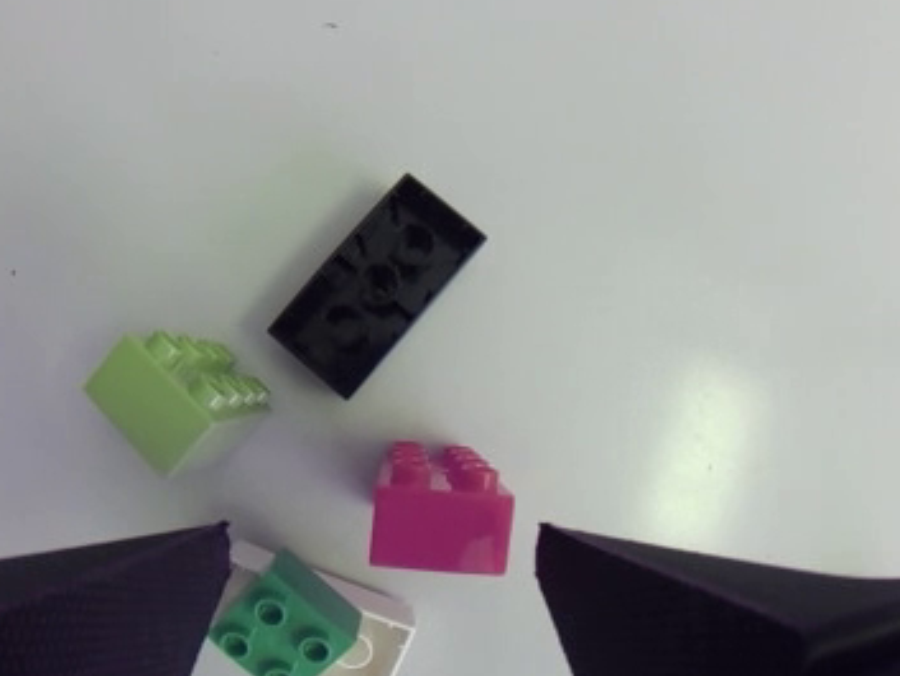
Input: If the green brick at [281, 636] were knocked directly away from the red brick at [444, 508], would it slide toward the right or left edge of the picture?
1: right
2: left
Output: 2
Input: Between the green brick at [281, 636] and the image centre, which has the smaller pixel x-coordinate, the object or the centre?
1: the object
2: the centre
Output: 1
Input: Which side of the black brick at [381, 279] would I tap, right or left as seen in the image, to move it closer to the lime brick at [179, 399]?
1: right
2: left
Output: 1
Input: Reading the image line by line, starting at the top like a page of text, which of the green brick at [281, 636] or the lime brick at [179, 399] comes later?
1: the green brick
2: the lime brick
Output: 1
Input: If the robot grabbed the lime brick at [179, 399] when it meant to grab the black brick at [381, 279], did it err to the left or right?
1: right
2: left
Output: 2
